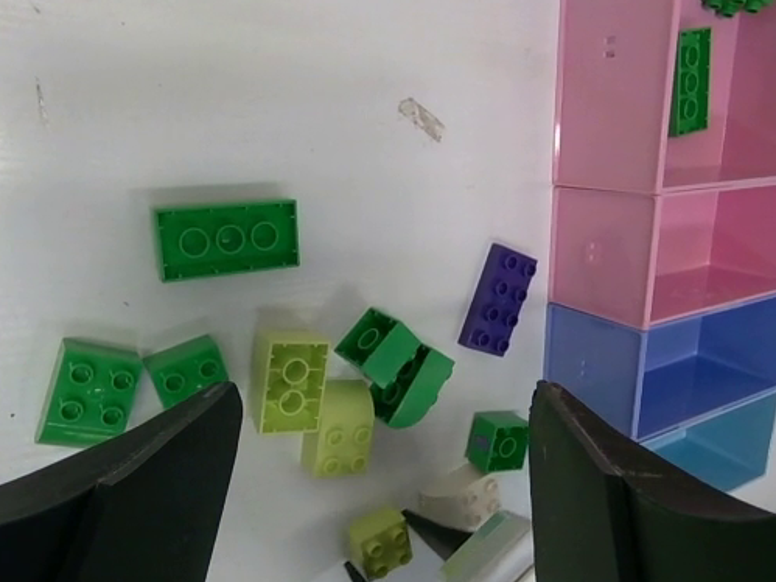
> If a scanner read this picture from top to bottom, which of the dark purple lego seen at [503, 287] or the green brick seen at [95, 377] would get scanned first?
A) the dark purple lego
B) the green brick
A
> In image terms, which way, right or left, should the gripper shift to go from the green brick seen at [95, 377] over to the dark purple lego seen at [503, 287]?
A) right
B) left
A
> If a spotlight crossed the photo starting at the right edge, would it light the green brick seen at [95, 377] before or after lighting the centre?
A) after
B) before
A
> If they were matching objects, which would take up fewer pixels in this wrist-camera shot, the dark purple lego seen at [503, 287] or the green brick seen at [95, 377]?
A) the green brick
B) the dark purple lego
B
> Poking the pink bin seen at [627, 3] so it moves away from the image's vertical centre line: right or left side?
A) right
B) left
B
